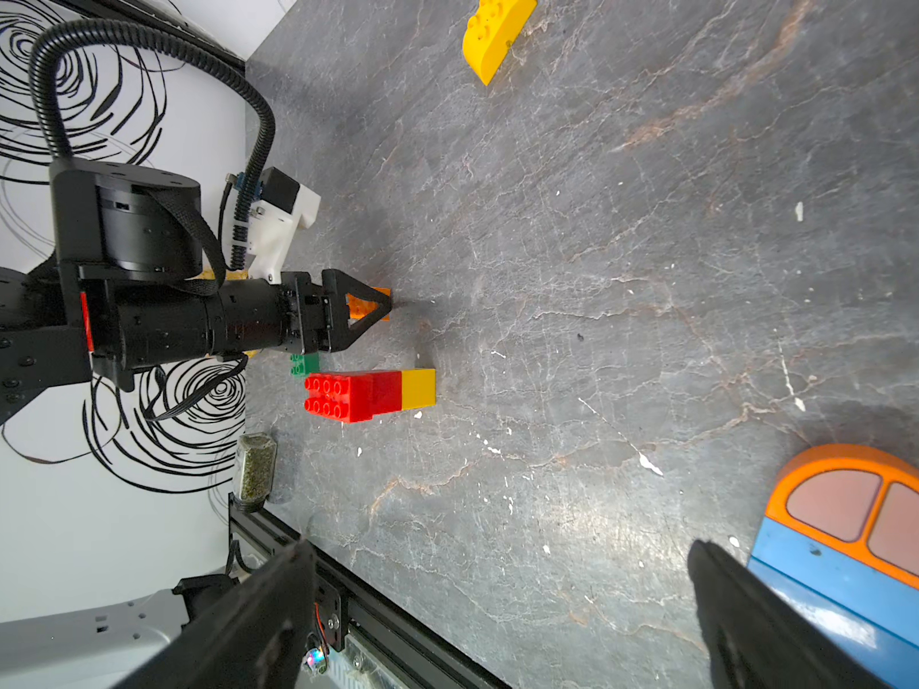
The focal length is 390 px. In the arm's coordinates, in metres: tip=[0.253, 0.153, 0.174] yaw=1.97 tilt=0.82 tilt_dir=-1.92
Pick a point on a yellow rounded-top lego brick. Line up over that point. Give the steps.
Yellow rounded-top lego brick: at (497, 22)
Where the gripper would land: (682, 451)
Error right in the picture ~ -0.116 m
Error up in the picture ~ 0.287 m
Picture right, in the arm's axes = (cos(yaw), sin(yaw)) = (cos(1.97), sin(1.97)) = (-0.389, 0.921)
Picture up, in the arm's axes = (-sin(yaw), cos(yaw)) = (-0.921, -0.389)
Move = error right * picture right + error up * picture up = -0.116 * (-0.389, 0.921) + 0.287 * (-0.921, -0.389) = (-0.219, -0.218) m
Target = tip + move = (0.253, 0.153) + (-0.219, -0.218) = (0.034, -0.065) m
Distance to move = sqrt((-0.219)**2 + (-0.218)**2) = 0.309 m
Already lined up (within 0.02 m)? 0.309 >= 0.02, so no
